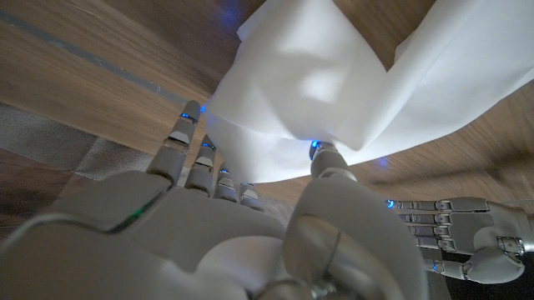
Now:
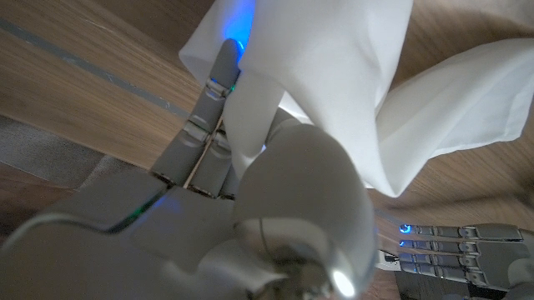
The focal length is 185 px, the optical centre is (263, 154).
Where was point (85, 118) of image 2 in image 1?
[76, 101]
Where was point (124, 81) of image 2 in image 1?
[114, 65]
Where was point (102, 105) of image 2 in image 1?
[92, 88]
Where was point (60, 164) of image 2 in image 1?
[54, 147]
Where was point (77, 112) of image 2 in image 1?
[67, 95]
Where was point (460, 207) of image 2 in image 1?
[431, 183]
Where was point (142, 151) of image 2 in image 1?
[135, 133]
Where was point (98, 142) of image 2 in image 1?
[90, 124]
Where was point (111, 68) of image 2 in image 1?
[100, 53]
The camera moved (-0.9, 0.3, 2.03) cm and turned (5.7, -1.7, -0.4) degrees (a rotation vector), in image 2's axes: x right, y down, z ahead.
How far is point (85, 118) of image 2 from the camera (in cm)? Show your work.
Same point in image 1: (76, 101)
Lens distortion: small
Without the rotation = (76, 101) rotated by (-5.7, 1.7, 0.4) degrees = (91, 120)
Disparity in x = 91 − 85 = 6 px, too small to triangulate
Depth by eye ≈ 32.0 cm
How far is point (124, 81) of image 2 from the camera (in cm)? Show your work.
Same point in image 1: (114, 65)
Lens distortion: small, but non-square pixels can throw off triangulation
Depth by eye ≈ 24.0 cm
